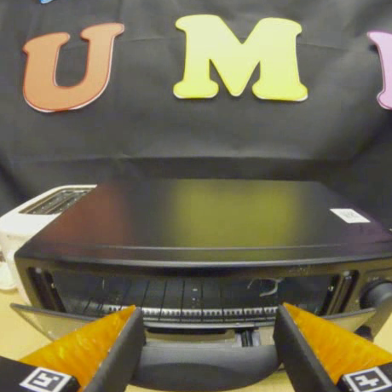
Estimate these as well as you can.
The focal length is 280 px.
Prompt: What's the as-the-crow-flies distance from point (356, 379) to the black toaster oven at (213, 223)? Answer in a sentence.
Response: They're about 18.5 cm apart.

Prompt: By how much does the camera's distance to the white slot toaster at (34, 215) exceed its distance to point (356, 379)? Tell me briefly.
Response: Close to 26.1 cm.

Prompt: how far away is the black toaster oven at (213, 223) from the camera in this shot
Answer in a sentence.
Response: The depth is 23.3 cm.

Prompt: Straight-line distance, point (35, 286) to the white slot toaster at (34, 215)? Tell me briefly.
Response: Estimated: 17.0 cm.

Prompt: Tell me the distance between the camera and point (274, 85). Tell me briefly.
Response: Roughly 63.6 cm.

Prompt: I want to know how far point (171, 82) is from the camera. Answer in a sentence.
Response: I'd say 63.2 cm.

